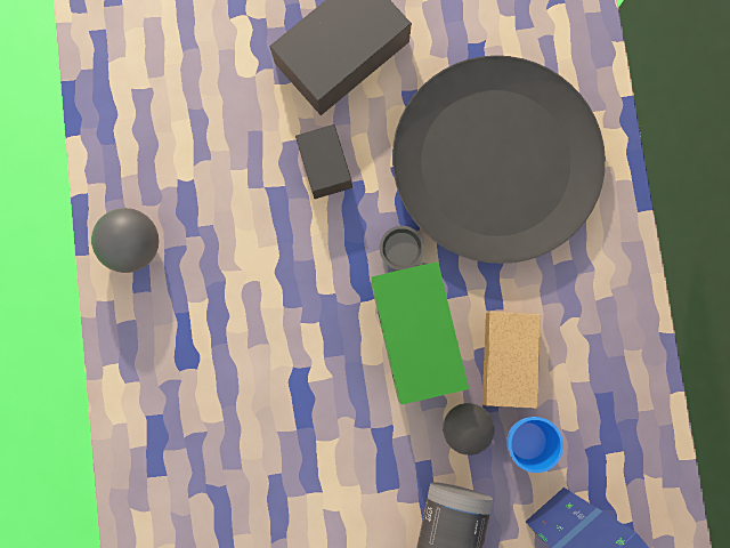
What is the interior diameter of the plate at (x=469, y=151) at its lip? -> 10 inches.
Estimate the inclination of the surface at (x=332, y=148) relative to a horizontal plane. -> 0°.
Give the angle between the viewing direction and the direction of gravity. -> 7°.
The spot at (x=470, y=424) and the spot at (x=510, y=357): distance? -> 4 inches.
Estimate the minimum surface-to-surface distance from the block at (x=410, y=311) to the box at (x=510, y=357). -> 1 inch.
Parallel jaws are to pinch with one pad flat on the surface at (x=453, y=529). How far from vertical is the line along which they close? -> 9°.
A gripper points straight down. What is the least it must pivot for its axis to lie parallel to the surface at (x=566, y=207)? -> 66°.
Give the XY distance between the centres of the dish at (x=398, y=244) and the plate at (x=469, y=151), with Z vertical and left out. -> 6 inches.
